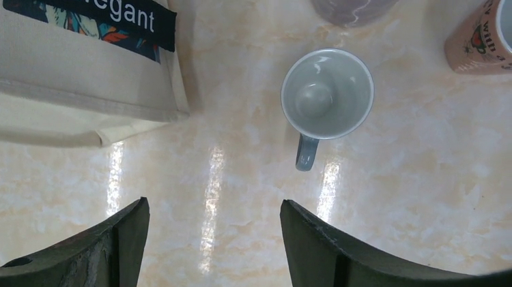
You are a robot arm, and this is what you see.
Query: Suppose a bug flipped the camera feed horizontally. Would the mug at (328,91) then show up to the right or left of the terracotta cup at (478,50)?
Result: right
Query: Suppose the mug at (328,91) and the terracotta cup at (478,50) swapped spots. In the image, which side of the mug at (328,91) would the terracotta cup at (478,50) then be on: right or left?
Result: left
